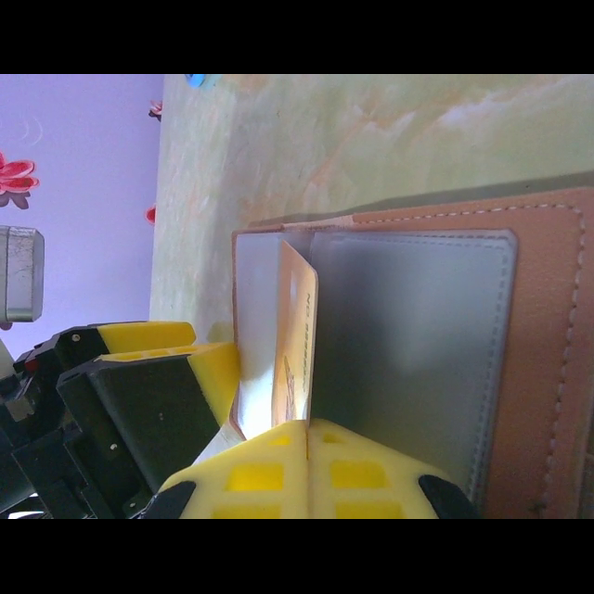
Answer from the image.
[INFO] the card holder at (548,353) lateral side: Right
